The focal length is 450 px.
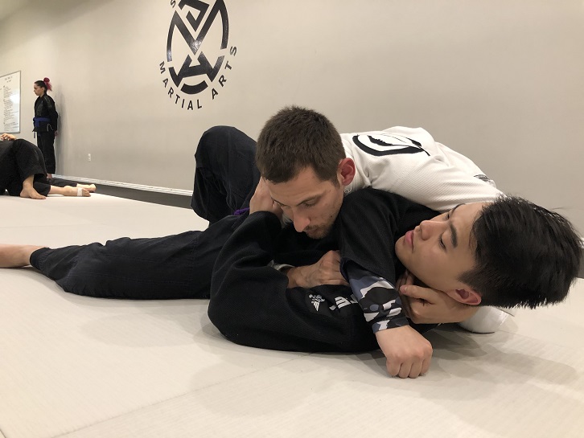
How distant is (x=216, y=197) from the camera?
1736 mm

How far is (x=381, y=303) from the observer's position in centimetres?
89

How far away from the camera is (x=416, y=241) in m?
0.93

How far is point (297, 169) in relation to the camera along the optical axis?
93cm

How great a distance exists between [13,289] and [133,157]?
4.73 meters

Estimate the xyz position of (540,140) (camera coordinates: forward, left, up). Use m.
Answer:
(2.46, -1.36, 0.43)

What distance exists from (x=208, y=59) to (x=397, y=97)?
236 cm

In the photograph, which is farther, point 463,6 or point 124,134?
point 124,134

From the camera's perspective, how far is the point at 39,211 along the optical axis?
2920 mm

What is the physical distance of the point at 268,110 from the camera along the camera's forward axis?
4.06m

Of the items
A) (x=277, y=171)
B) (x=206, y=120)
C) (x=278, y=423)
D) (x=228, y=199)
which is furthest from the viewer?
(x=206, y=120)

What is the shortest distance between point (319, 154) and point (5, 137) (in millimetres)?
3802

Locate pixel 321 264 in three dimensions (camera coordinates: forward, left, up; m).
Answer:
(1.08, -0.07, -0.11)

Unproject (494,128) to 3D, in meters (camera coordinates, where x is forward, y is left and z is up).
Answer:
(2.62, -1.18, 0.53)

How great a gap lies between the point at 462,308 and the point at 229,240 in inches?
21.3

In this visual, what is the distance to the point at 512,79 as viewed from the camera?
8.32ft

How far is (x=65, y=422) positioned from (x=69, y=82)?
7514 millimetres

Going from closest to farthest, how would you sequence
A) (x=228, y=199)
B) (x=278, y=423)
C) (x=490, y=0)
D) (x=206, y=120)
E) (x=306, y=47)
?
(x=278, y=423) < (x=228, y=199) < (x=490, y=0) < (x=306, y=47) < (x=206, y=120)

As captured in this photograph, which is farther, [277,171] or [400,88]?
[400,88]

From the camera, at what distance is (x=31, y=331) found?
1.02m

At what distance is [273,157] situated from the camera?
947mm

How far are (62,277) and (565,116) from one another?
2473 mm
